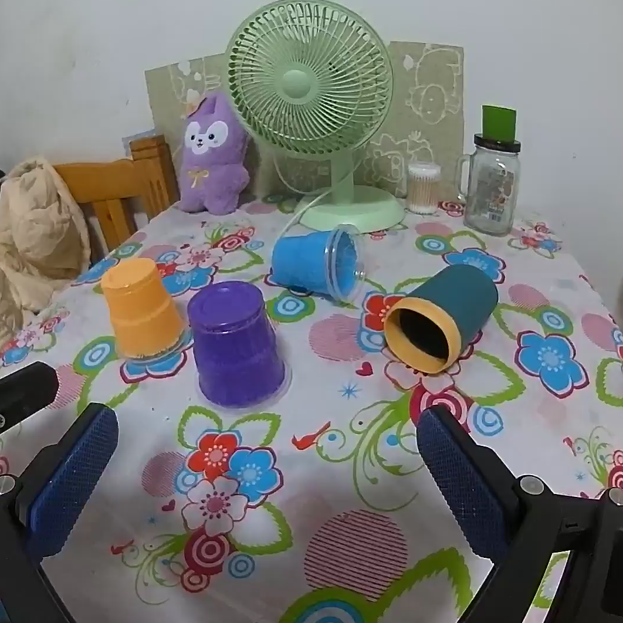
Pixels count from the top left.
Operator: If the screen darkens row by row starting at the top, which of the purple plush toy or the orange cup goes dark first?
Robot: The purple plush toy
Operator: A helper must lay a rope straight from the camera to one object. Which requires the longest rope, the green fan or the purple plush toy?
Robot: The purple plush toy
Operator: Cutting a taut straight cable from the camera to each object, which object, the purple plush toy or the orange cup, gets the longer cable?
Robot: The purple plush toy
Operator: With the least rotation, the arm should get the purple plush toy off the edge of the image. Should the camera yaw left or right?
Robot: Right
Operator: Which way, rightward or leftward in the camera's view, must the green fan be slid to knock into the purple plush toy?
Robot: Leftward
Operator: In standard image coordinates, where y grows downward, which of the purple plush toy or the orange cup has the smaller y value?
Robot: The purple plush toy
